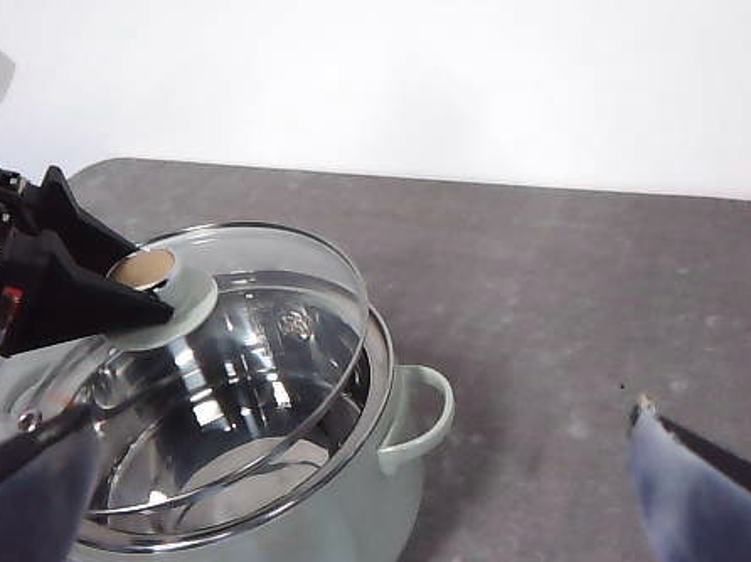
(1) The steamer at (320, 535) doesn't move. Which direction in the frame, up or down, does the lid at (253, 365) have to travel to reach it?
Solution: down
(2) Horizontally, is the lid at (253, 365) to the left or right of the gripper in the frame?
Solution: left
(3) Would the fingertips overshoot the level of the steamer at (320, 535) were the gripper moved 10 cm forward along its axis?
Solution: no
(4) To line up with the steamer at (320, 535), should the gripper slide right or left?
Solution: left
